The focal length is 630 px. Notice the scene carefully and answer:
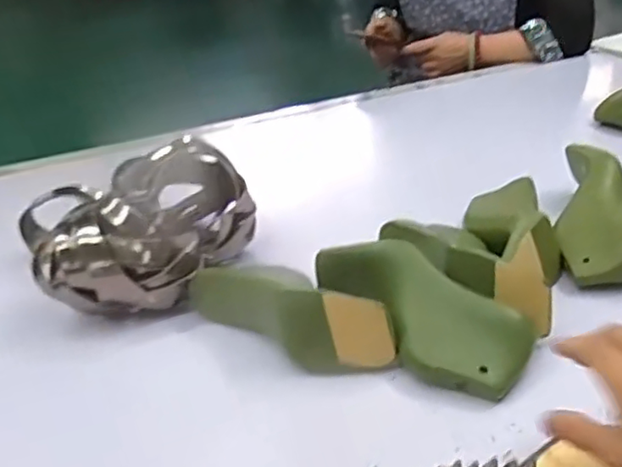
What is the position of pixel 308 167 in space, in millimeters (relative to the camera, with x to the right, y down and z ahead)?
(1, -123, 1251)

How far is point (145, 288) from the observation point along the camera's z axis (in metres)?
0.659

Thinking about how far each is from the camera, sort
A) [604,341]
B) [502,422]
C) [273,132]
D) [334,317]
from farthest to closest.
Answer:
1. [273,132]
2. [334,317]
3. [502,422]
4. [604,341]

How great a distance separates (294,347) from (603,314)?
1.016 feet

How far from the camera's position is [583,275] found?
2.001 feet

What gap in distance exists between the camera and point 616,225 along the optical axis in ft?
1.981

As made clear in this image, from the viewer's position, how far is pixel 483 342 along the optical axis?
0.509 metres

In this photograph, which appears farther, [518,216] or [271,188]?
[271,188]

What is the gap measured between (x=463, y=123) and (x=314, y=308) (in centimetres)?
86.6

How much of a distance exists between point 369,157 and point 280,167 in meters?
0.177

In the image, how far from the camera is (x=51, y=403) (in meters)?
0.606

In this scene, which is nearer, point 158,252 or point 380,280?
point 380,280

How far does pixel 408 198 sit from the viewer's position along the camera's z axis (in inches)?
51.60

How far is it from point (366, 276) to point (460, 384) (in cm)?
14.6

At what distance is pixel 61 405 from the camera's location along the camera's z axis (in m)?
0.604

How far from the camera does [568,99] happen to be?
4.260 feet

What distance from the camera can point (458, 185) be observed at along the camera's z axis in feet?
4.312

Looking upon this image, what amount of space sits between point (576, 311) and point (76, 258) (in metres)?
0.484

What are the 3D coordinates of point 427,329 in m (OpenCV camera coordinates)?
(0.102, 0.084, 0.536)

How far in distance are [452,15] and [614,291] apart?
36.32 inches

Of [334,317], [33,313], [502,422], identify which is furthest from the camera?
[33,313]

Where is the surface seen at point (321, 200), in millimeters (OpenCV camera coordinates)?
(27, -62, 1277)

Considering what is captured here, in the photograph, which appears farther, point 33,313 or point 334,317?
point 33,313
